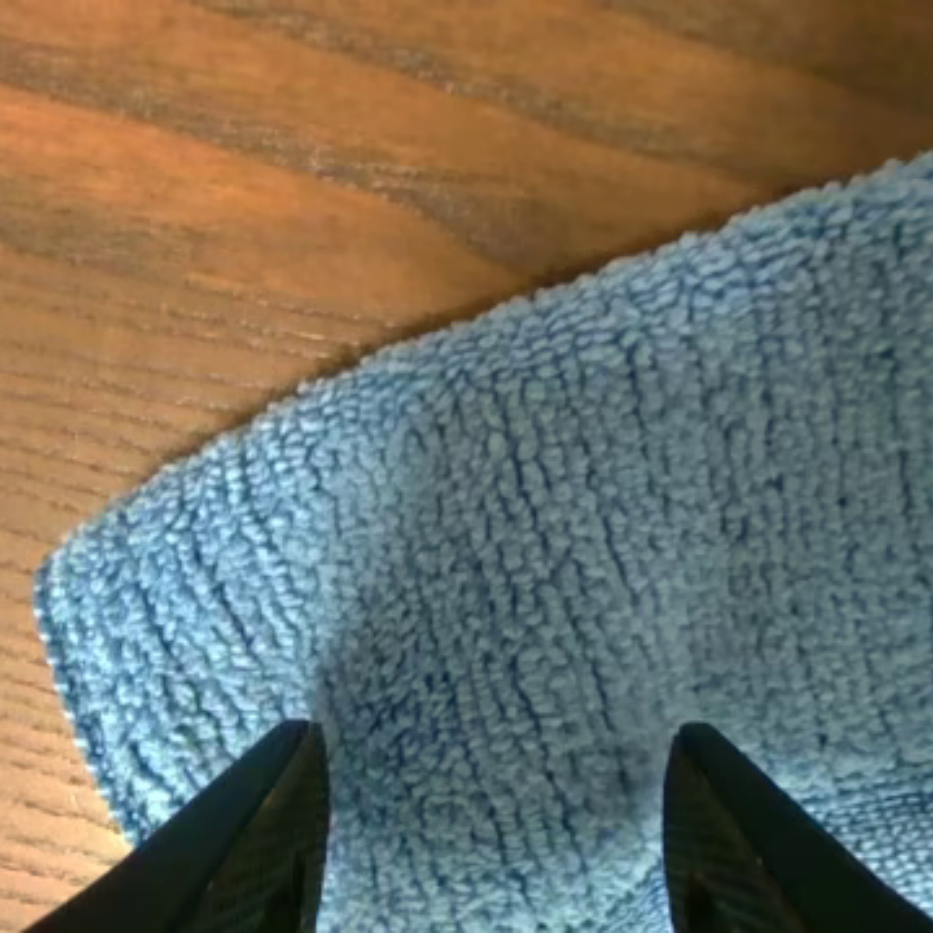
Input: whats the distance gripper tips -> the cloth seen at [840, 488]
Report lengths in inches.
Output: 2.0 inches
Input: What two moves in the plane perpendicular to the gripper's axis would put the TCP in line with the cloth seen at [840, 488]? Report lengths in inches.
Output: 1.6 inches to the right, 1.1 inches up
